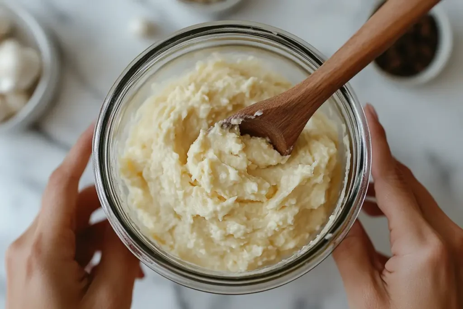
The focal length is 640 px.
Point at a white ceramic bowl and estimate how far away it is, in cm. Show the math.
Position in the image: (438, 57)
Edge pixels: (406, 84), (450, 24)
Apparent span = sqrt((450 - 406)^2 + (84 - 24)^2) = 74 px
Real span: about 5.3 cm
Distance from the camera = focal length * real span / apparent span = 640 * 5.3 / 74 = 45.8 cm
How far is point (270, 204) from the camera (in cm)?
35.2
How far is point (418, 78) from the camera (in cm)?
45.4
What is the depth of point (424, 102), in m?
0.463
